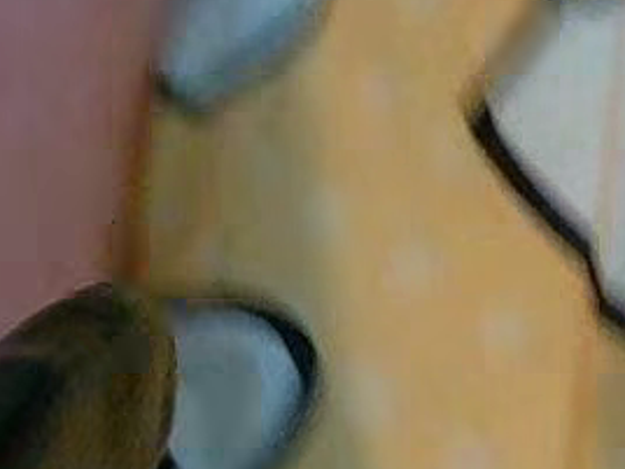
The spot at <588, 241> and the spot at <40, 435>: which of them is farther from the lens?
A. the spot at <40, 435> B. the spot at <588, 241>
B.
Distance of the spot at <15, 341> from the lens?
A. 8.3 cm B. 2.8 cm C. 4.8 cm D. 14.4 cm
A.
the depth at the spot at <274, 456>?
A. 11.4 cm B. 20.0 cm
B.
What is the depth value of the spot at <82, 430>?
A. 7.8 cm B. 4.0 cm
A.
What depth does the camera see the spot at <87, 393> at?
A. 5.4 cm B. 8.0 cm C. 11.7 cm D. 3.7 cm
B.
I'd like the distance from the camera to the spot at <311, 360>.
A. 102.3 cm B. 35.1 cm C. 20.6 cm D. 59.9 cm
C.
